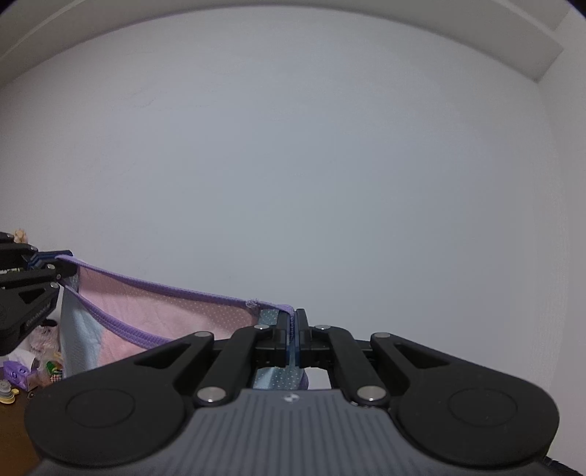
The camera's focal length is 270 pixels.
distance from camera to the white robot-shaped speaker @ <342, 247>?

not visible

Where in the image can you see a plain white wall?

<293, 165>

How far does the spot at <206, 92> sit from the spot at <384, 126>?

approximately 59.3 cm

